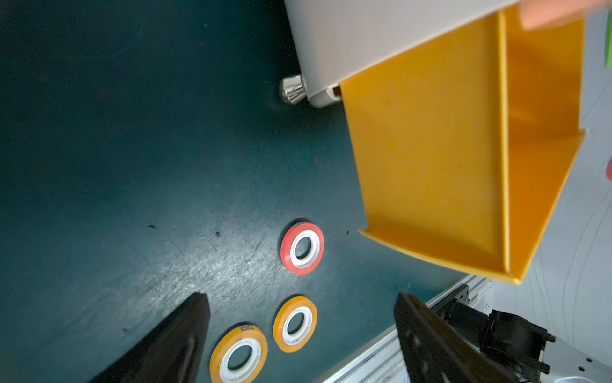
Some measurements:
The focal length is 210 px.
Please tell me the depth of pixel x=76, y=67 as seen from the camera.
5.1 inches
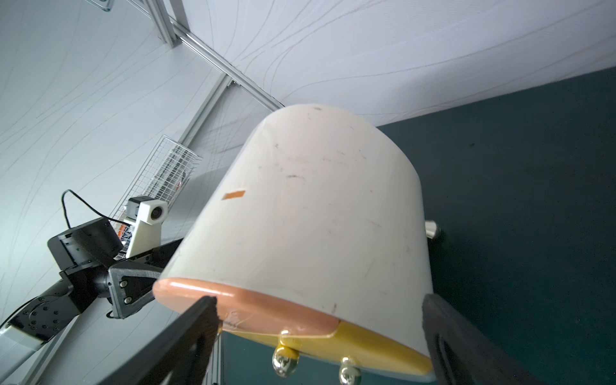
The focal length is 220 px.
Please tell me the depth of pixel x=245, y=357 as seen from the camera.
19.4 inches
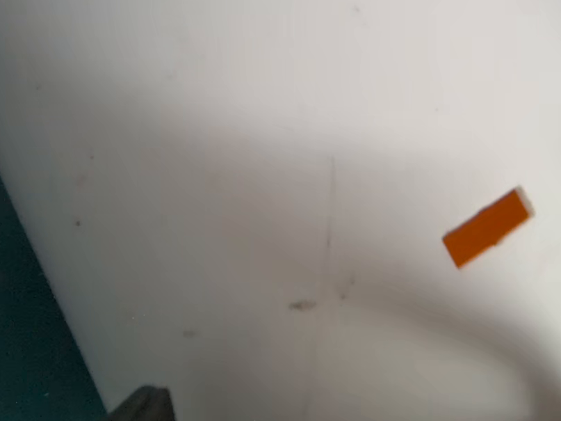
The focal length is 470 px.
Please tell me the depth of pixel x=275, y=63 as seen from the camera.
3.9 inches
